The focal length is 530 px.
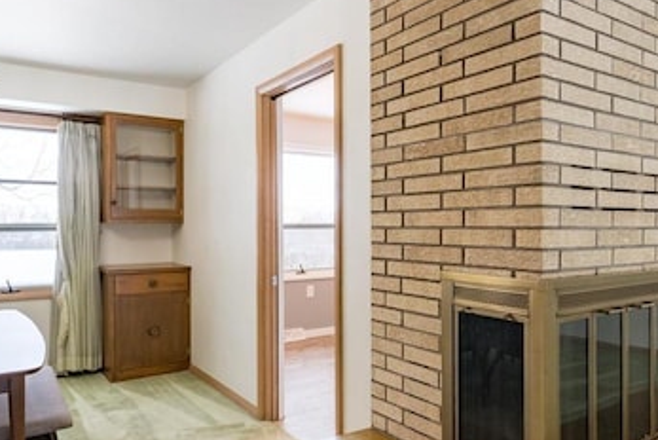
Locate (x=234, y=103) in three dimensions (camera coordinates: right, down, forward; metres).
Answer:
(-0.71, -0.87, 3.98)

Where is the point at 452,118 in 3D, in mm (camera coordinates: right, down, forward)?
(487, -398, 2078)

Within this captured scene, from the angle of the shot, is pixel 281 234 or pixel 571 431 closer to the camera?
pixel 571 431

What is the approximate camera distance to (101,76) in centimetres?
454

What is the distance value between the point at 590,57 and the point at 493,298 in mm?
939

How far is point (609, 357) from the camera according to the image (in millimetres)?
1970

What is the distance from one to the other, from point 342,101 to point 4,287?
3460 millimetres

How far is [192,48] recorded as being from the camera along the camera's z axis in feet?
12.5

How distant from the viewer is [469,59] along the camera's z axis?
201 centimetres

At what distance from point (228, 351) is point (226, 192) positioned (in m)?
1.21

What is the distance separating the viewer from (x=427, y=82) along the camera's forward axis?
7.22 feet

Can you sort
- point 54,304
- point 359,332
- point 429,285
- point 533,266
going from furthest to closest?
1. point 54,304
2. point 359,332
3. point 429,285
4. point 533,266

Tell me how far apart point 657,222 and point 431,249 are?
96 cm

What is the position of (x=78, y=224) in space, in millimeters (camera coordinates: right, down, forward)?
(-2160, 44, 4604)

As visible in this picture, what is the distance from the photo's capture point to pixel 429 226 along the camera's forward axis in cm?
219

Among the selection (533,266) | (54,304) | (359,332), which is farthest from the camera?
(54,304)

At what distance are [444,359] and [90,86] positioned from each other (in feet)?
12.6

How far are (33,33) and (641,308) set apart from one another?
3828mm

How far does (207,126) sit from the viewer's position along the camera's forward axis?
4.46m

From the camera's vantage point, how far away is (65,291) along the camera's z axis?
14.9ft

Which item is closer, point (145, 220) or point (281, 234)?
point (281, 234)

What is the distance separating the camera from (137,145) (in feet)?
15.8

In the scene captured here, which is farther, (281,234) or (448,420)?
(281,234)
